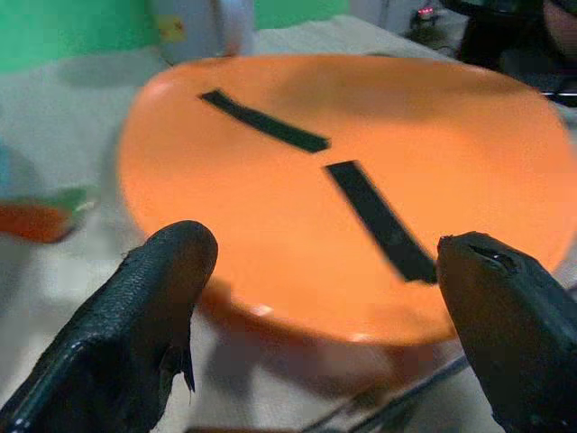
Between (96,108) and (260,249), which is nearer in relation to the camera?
(260,249)

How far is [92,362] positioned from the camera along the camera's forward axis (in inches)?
2.19

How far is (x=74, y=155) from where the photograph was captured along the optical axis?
216mm

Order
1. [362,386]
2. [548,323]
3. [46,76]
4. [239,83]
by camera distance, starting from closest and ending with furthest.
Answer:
[548,323], [362,386], [239,83], [46,76]

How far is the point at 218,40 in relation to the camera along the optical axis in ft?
0.820

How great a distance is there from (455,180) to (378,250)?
65 mm

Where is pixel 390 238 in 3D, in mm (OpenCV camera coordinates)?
(41, 9, 152)

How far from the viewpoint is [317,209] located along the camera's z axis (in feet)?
0.547

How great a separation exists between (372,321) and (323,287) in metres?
0.022

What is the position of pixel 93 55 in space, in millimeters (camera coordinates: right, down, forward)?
(-170, -139, 313)

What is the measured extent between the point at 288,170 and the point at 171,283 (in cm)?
12.3

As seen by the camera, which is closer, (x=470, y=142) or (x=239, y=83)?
(x=470, y=142)

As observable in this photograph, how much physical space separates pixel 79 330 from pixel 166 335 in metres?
0.018

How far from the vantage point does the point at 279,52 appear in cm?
31.8

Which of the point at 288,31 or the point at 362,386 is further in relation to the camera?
the point at 288,31

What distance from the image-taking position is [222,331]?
0.414 feet

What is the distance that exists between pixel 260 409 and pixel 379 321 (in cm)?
4.5

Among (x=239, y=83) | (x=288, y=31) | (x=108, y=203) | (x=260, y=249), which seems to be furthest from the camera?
(x=288, y=31)

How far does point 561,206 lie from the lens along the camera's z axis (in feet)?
0.504

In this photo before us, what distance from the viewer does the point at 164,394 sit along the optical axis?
0.238 feet

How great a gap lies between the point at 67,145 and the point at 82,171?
0.116 feet

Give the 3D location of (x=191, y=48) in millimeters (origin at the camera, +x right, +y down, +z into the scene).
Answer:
(-71, -120, 258)

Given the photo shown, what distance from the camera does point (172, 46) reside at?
0.265 metres
